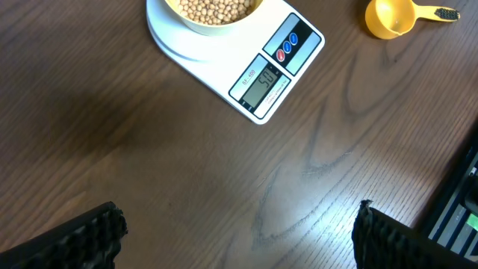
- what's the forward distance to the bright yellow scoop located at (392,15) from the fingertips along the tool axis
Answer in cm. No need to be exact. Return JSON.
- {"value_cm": 31}
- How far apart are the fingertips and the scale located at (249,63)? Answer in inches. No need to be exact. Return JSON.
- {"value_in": 10}
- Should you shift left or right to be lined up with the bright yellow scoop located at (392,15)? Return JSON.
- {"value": "right"}
